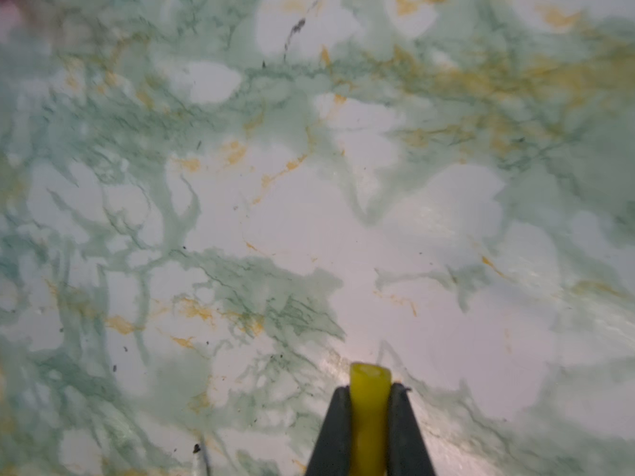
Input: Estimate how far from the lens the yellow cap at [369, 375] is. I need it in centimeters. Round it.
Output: 9 cm
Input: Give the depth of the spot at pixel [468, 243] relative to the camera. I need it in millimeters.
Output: 131 mm
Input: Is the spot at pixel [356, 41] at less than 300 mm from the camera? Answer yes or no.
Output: Yes
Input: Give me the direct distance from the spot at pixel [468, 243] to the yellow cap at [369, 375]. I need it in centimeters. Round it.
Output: 8 cm
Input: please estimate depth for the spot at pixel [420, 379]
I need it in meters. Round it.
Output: 0.15 m
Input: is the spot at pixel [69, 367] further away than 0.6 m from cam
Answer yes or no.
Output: No
